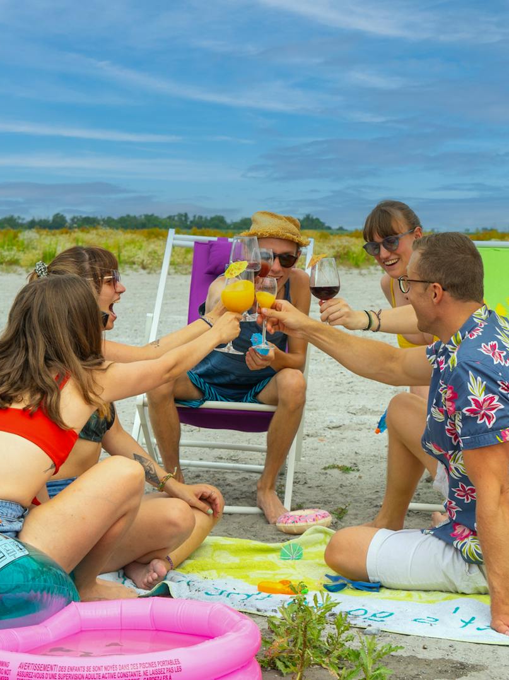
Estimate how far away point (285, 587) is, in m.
3.523
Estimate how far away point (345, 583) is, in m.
3.545
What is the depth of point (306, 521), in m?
4.398
